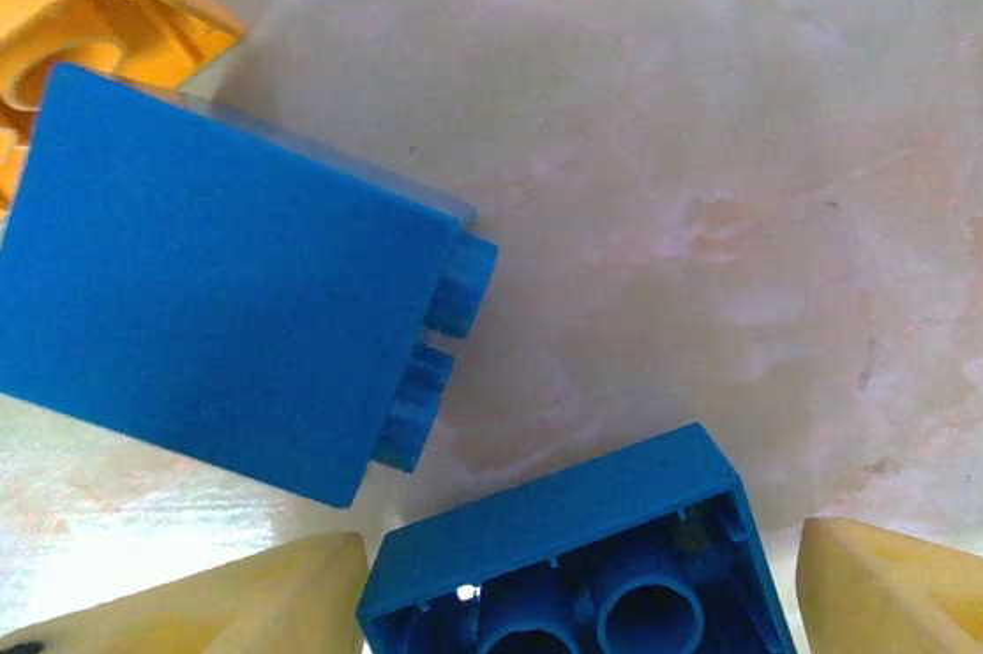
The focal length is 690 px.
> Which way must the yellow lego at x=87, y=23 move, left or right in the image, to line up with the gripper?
right
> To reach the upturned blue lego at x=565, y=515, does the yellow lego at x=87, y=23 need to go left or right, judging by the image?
right
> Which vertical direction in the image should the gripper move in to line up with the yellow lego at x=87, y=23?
up
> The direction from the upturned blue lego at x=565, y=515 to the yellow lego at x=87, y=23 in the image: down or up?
up
